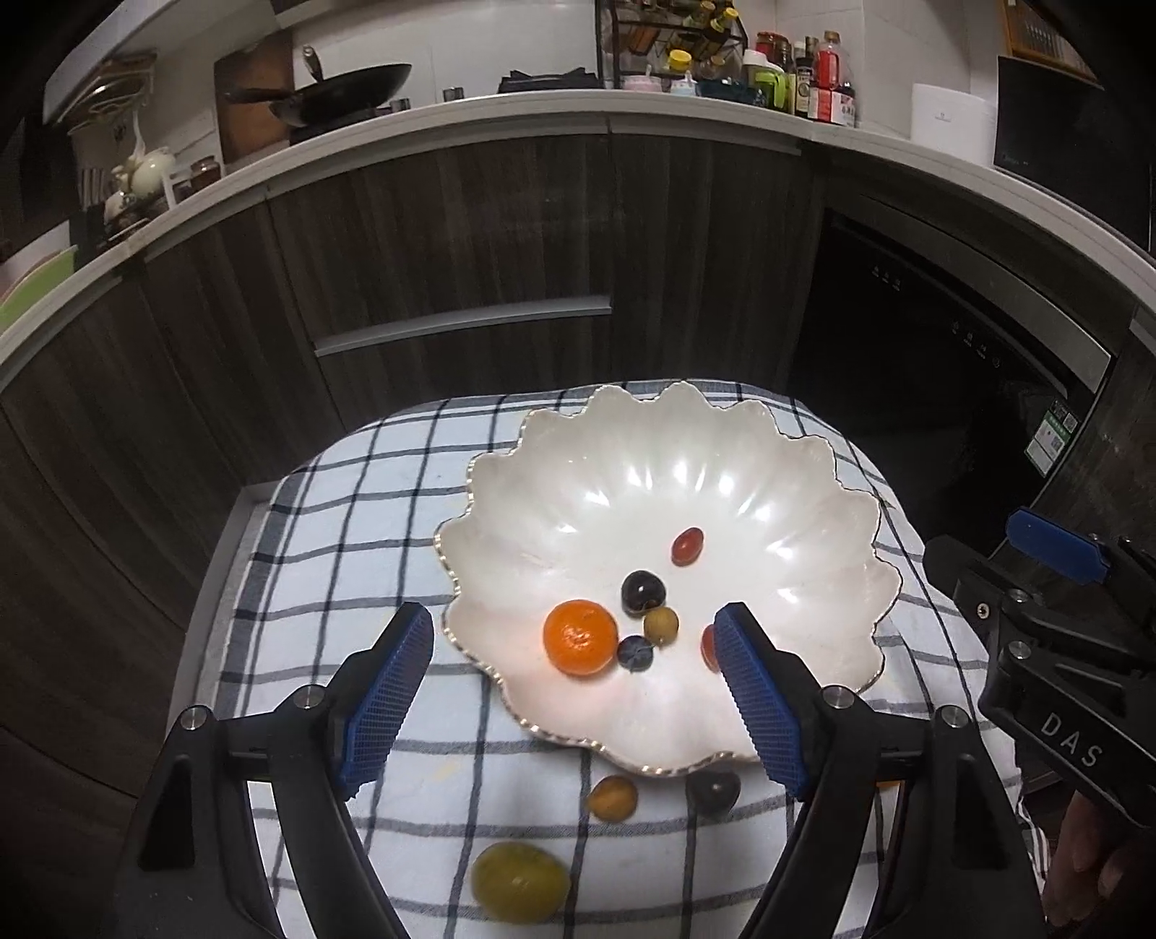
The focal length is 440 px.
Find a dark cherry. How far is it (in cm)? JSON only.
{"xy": [644, 591], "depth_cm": 26.6}
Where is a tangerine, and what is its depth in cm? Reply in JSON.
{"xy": [581, 637], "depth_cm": 23.3}
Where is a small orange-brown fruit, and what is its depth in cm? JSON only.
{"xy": [611, 797], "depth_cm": 18.7}
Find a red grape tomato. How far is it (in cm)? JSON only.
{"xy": [688, 544], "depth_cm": 29.6}
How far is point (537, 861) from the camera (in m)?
0.153
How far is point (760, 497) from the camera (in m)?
0.321
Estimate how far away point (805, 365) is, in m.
0.803
